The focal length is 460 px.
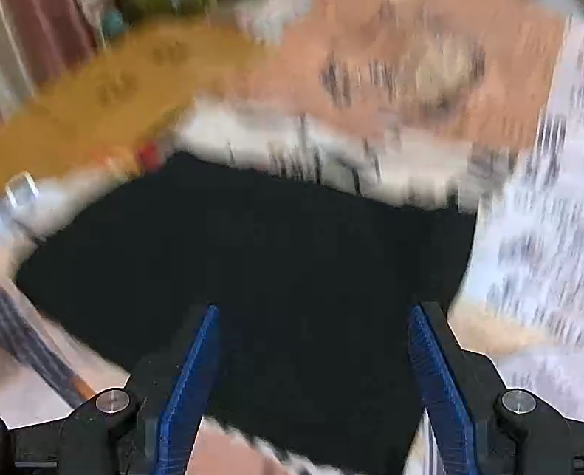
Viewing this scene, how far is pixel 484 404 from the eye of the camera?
75 mm

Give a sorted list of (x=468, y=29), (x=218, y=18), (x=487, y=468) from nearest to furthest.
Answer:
(x=487, y=468)
(x=468, y=29)
(x=218, y=18)

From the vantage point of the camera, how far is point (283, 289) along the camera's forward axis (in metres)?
0.29

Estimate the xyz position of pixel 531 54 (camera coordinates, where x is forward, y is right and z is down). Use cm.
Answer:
(52.1, 32.4, -24.4)

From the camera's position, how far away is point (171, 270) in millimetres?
315

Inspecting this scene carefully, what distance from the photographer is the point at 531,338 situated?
0.24 meters

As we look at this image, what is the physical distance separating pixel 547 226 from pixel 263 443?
0.26m

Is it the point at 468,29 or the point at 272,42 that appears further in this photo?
the point at 272,42

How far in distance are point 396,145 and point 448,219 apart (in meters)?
0.14

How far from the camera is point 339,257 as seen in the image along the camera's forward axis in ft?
1.00

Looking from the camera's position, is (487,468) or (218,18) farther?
(218,18)

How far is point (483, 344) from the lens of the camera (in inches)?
9.63

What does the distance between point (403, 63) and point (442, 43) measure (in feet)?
0.20

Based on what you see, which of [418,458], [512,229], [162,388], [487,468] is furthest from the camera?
[512,229]

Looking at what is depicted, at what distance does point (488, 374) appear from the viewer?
83mm

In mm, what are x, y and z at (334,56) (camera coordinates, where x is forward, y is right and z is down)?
(599, 59, -251)

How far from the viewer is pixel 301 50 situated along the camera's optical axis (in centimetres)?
61.7

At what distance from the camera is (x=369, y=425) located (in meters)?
0.22

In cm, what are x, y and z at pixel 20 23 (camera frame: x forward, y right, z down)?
(126.8, -96.9, -72.9)

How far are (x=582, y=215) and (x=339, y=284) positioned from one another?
0.697 feet

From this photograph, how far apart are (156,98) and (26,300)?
16.78 inches

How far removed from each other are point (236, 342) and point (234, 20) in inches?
32.34

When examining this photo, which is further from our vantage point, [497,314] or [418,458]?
[497,314]
